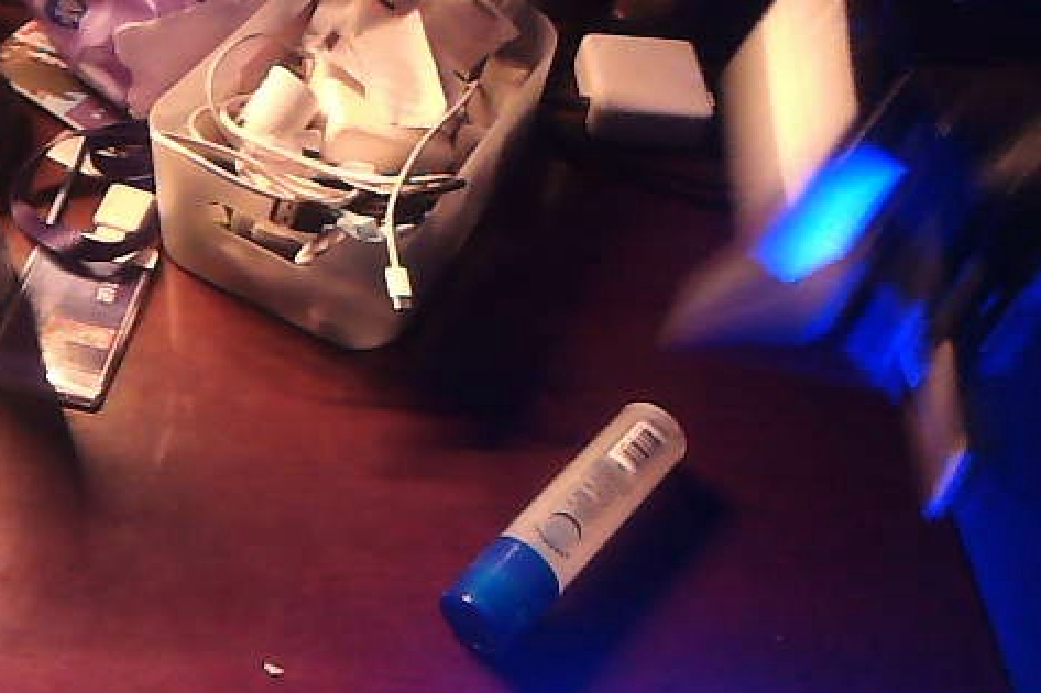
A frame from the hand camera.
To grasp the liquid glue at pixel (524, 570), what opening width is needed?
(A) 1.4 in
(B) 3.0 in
(A) 1.4 in
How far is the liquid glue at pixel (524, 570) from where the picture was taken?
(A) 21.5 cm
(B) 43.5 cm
(B) 43.5 cm
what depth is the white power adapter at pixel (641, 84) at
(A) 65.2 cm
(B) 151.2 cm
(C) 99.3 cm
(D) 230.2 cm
(A) 65.2 cm
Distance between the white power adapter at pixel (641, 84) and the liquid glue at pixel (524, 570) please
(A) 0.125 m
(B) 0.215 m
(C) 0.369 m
(C) 0.369 m
